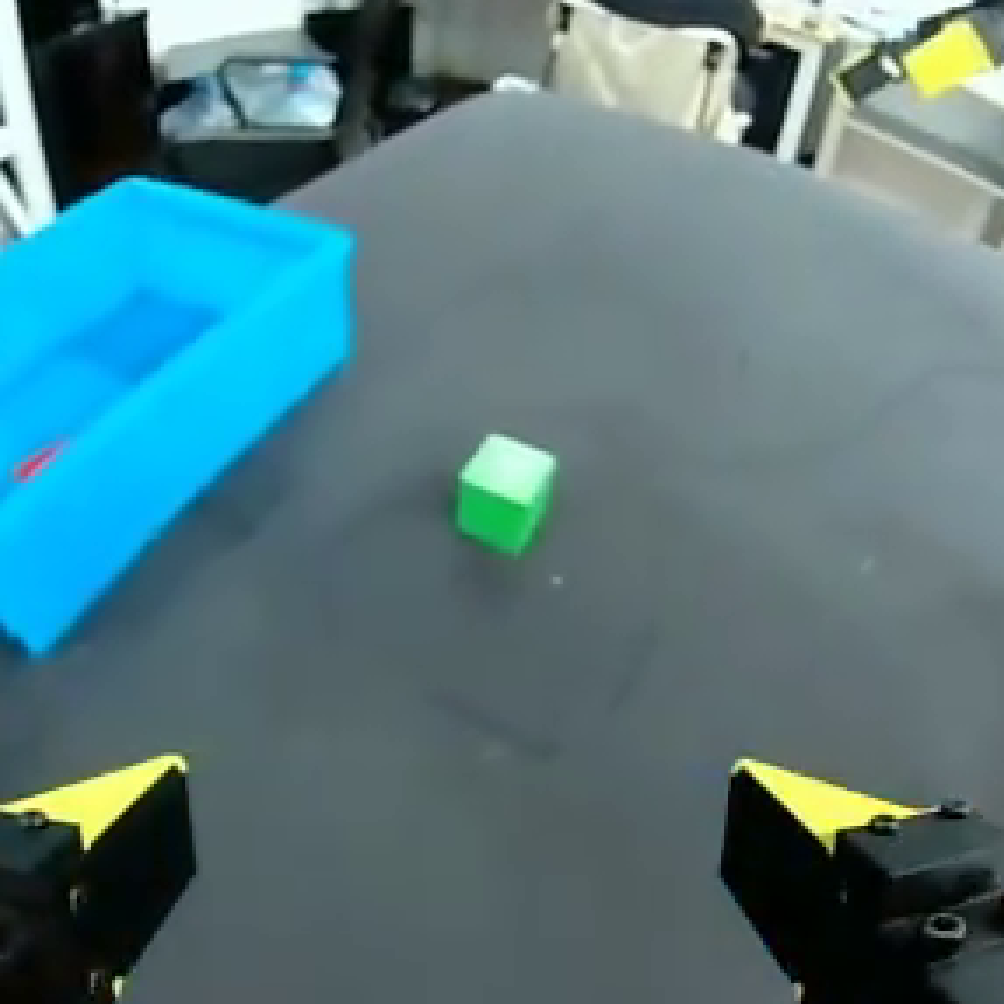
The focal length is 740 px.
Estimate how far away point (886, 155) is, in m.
2.12
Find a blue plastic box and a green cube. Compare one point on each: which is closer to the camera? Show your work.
Blue plastic box: at (33, 428), depth ~ 32.9 cm
Green cube: at (508, 474), depth ~ 28.9 cm
Compare the depths: 28.9 < 32.9
Answer: green cube
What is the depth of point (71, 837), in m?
0.07
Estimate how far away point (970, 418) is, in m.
0.39
